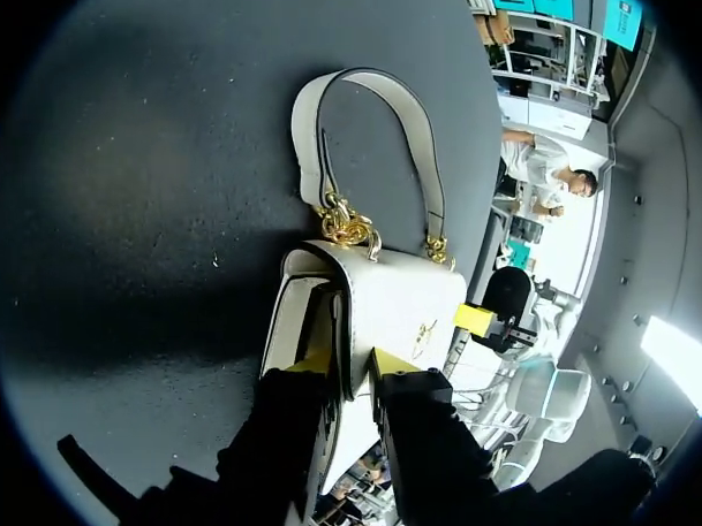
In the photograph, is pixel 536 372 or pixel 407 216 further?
pixel 536 372

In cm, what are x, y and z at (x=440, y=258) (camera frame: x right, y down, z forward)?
(9.1, -0.5, 23.5)

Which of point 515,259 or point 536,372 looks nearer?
point 536,372

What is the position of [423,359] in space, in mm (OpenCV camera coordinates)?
(57, 76, 175)

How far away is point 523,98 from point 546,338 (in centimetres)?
395.3

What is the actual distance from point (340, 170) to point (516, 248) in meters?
4.966

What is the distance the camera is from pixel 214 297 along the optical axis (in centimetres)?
8.5

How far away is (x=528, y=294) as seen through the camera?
0.256 metres

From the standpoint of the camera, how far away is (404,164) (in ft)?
0.532

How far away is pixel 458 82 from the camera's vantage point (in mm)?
201

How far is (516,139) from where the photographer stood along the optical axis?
3.837ft

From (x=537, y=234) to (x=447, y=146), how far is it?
486.7cm

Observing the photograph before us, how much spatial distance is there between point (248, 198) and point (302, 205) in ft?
0.091

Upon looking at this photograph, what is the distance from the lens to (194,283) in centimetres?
7.6

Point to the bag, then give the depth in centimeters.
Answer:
[390, 302], 11.6 centimeters

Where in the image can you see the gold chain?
(348, 227)

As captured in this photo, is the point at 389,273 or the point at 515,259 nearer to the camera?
the point at 389,273

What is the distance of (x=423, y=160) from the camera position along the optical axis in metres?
0.168

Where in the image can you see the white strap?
(407,108)

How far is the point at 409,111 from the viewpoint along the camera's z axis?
5.23 inches
